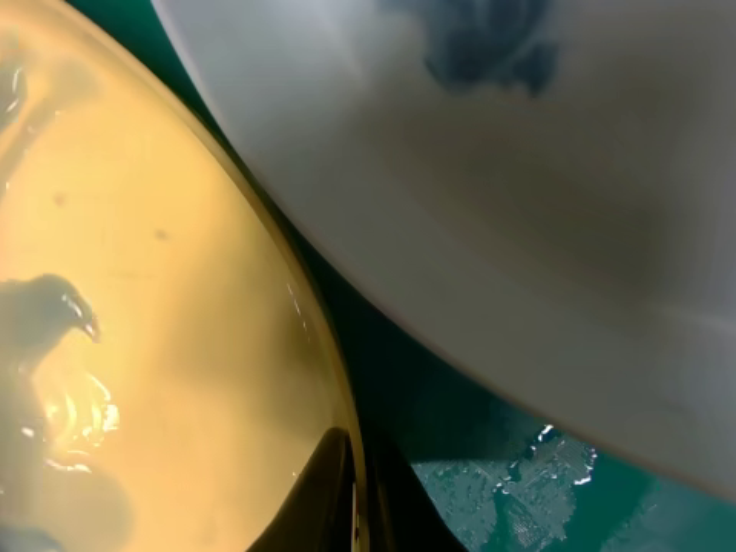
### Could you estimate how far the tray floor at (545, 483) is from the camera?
~9.4 cm

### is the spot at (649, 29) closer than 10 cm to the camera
yes

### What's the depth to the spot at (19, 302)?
~10.6 cm

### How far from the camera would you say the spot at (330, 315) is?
~9.1 cm

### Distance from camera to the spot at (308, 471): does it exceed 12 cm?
no

